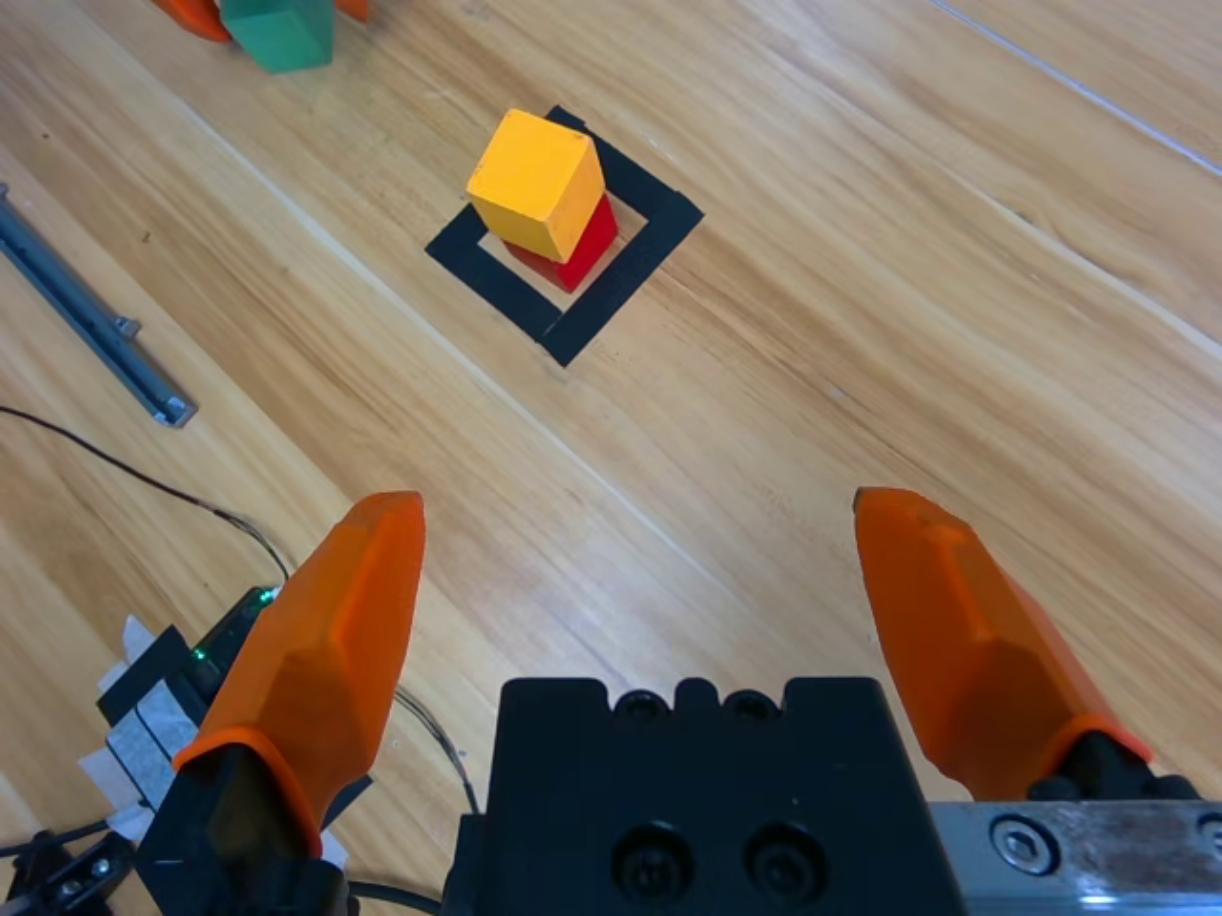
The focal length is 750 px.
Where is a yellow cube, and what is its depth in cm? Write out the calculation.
Pixel: (537, 186)
Edge pixels: (482, 156), (593, 212)
Apparent size = sqrt((593 - 482)^2 + (212 - 156)^2) = 124 px
Physical size: about 5.2 cm
Distance from the camera = focal length * physical size / apparent size = 750 * 5.2 / 124 = 31.5 cm
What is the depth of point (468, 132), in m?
0.40
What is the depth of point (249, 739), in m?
0.09
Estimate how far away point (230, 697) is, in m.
0.09
